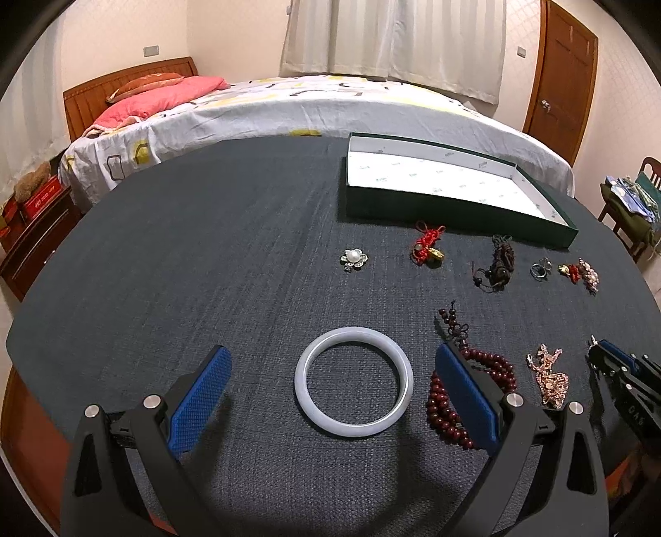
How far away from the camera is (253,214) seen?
261 millimetres

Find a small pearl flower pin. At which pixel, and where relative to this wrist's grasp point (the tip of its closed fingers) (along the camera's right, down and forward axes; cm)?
(353, 258), offset (1.7, -5.0, 7.6)

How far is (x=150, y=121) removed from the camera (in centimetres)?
56.7

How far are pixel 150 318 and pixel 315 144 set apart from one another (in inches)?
17.01

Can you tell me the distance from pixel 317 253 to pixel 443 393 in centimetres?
14.9

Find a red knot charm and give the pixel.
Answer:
[426, 248]

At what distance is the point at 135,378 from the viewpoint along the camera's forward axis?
12.8 cm

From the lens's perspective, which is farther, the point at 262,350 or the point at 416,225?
the point at 416,225

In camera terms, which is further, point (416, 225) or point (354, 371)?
point (416, 225)

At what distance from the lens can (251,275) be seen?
0.199m

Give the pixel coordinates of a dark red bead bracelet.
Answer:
[440, 406]

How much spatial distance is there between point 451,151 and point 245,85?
1514 mm

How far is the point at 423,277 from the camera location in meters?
0.202

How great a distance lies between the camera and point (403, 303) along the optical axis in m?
0.183

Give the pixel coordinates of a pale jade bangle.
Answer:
[307,393]

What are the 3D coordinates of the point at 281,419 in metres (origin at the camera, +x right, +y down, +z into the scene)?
(-0.029, 0.080, 0.125)

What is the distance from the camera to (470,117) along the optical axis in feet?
1.578

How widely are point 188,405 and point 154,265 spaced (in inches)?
7.62

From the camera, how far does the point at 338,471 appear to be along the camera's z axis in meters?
0.105

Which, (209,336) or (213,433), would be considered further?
(209,336)

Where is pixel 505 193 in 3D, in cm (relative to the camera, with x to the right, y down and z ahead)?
(28.4, -13.8, 33.2)

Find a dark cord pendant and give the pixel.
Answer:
(498, 264)
